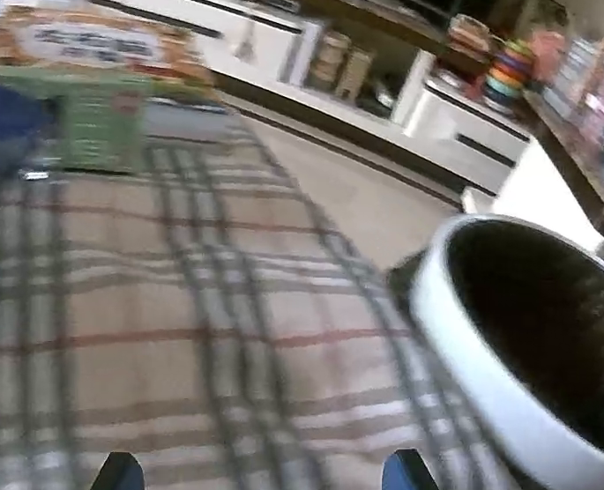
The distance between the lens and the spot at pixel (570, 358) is 36 cm.
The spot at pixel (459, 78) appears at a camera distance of 162 cm.
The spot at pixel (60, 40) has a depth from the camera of 34 cm.
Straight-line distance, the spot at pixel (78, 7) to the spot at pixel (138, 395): 47 cm.
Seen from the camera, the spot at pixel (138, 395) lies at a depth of 17 cm.
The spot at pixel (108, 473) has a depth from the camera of 10 cm.
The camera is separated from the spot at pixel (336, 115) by 169 cm.
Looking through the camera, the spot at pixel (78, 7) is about 49 cm away.
